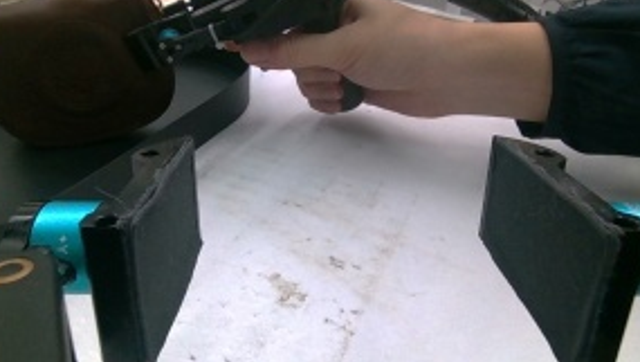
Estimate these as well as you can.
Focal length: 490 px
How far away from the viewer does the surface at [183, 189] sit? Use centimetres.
9.7 centimetres.

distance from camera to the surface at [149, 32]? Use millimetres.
271 millimetres.

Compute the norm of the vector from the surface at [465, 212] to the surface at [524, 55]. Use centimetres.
9.8 centimetres.

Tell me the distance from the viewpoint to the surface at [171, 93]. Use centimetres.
30.2 centimetres.

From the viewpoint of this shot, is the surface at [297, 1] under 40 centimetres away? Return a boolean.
True

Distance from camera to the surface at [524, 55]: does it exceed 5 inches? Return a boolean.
True

